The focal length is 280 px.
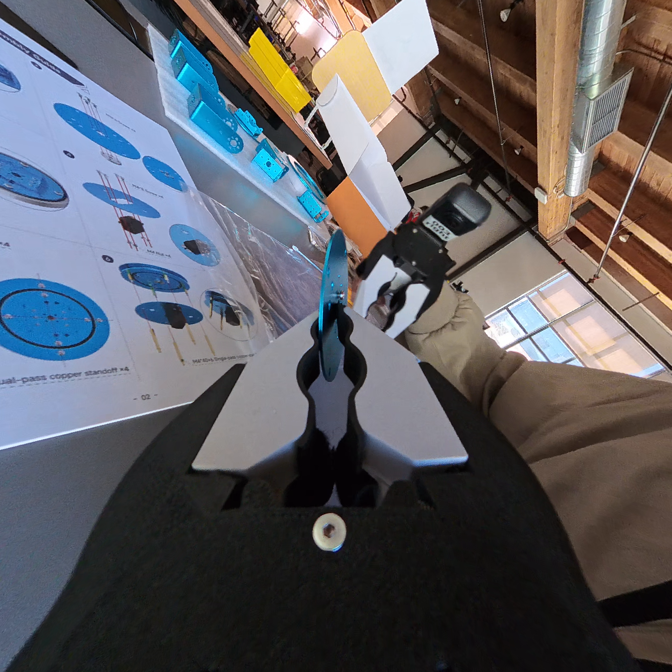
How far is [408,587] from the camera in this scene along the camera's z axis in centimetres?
4.3

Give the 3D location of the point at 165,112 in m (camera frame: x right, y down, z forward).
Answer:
(-0.184, -0.241, 0.304)

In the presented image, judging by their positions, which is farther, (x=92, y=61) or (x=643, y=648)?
(x=92, y=61)

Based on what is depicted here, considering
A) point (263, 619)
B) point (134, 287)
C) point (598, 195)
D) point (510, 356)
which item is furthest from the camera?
point (598, 195)

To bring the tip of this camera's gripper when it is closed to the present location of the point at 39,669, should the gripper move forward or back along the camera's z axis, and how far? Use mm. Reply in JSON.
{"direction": "back", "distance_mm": 114}

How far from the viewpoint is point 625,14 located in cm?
236.0

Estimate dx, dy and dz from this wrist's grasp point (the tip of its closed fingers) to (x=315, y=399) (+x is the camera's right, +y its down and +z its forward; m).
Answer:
(-0.016, 0.065, 0.073)

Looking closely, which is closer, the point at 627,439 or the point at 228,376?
the point at 228,376

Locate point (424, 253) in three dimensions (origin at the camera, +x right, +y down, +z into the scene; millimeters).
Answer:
(104, -98, 333)

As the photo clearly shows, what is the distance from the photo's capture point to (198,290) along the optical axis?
7.55 inches

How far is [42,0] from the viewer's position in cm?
24.3

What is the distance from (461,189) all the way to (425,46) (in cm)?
131.8

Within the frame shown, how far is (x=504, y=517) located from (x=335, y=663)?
0.127 feet

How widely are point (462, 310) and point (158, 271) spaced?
39.4cm

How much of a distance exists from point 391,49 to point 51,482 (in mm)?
1561

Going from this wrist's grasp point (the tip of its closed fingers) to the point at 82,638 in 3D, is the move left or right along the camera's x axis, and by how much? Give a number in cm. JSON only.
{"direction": "left", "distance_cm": 3.5}

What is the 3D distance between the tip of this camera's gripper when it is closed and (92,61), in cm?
32.7

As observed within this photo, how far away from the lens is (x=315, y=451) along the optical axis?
190 millimetres

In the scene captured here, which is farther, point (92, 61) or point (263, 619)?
point (92, 61)

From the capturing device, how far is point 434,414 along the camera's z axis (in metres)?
0.077

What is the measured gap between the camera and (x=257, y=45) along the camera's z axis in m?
1.319

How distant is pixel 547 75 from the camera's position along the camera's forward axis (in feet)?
9.428

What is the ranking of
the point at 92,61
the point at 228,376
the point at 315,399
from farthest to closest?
the point at 92,61 → the point at 315,399 → the point at 228,376

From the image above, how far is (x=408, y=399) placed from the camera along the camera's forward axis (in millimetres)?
82

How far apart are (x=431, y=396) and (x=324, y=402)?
0.520 feet

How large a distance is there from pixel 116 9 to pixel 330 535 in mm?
618

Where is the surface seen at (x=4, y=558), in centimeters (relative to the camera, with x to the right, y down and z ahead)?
(-8.9, 6.0, 7.6)
